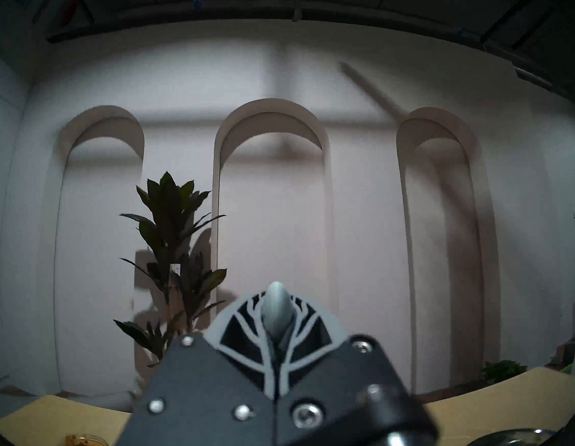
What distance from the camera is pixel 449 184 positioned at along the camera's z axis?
6.469 feet

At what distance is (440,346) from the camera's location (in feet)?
5.746

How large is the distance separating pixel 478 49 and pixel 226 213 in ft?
9.510

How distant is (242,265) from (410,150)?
1.617 meters

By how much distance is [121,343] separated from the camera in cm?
156.0

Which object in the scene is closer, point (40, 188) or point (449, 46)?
point (40, 188)

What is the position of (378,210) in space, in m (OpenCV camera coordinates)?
(0.619, -0.086, 1.682)

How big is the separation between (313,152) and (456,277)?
148.7 centimetres

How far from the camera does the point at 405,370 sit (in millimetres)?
1542

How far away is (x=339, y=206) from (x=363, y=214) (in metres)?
0.175

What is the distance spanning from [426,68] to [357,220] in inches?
59.40

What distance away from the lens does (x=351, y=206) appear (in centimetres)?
167.2

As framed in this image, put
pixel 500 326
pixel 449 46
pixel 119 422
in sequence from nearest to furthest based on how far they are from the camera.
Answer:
pixel 119 422, pixel 500 326, pixel 449 46

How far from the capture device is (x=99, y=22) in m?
1.711

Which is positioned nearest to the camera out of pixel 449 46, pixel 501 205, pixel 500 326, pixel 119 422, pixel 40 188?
pixel 119 422

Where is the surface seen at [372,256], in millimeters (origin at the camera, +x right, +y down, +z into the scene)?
(563, 222, 1632)

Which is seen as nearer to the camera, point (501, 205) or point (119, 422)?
point (119, 422)

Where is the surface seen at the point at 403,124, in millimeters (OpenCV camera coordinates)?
(984, -825, 2026)

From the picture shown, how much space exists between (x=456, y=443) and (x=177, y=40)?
262.0cm

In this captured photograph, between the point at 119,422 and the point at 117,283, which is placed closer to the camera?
the point at 119,422

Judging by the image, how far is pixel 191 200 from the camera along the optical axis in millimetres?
1379

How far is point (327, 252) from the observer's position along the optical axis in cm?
179.3

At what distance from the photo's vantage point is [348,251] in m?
1.627
